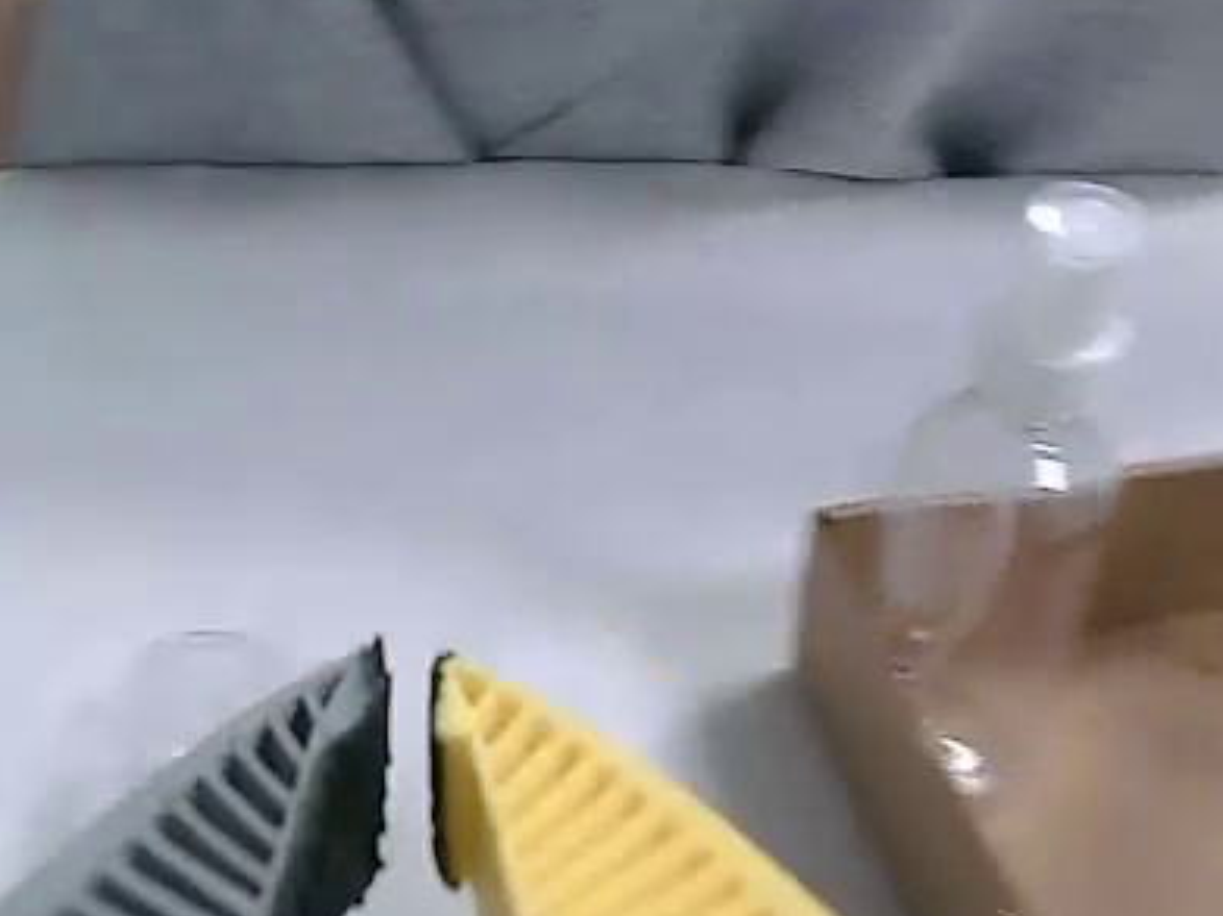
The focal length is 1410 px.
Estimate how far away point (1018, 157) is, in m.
0.460
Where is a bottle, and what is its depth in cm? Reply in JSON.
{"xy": [1008, 483], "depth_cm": 25.7}
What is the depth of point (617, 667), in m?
0.333
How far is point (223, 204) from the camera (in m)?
0.453
